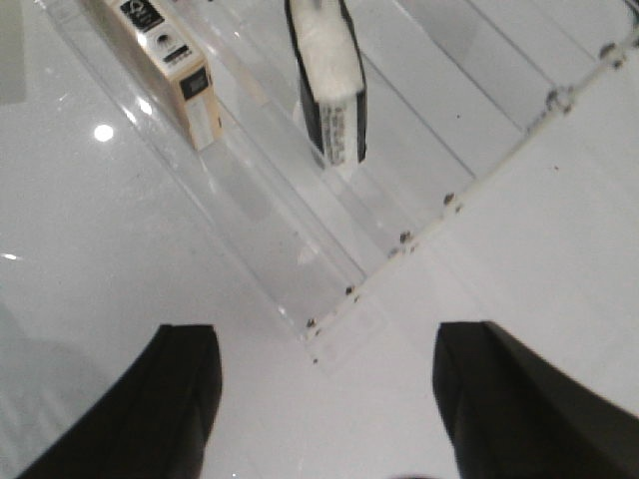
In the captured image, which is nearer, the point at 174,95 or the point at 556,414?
the point at 556,414

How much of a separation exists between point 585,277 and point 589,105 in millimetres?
137

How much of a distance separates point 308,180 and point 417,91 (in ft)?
0.365

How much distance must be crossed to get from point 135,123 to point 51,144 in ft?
0.185

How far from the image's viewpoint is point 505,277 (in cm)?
33.6

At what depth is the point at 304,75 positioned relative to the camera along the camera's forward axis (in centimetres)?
19.9

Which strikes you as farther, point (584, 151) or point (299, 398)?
point (584, 151)

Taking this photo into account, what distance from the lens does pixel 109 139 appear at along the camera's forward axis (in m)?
0.341

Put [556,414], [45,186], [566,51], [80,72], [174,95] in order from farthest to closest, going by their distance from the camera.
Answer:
[566,51] > [80,72] > [45,186] > [174,95] > [556,414]

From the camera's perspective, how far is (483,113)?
37.1cm

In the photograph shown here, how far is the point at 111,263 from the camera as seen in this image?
0.317 m

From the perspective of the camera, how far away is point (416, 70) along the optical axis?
1.237 ft

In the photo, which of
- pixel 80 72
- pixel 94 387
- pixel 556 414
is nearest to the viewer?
pixel 556 414

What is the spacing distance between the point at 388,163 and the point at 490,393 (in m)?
0.275

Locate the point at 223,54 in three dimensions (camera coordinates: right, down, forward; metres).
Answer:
(-0.069, -0.128, 0.366)

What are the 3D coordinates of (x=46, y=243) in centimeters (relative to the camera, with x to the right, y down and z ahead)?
(-17.3, 1.0, 31.7)

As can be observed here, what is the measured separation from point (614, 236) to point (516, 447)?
330 mm

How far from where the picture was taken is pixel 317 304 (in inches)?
12.61

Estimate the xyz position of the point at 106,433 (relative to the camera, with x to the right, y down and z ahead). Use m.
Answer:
(-0.034, 0.033, 0.080)

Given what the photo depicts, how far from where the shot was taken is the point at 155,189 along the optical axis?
334 millimetres

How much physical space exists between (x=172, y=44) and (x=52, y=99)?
13.5 cm

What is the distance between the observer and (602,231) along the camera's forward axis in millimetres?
352

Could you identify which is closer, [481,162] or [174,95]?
[174,95]
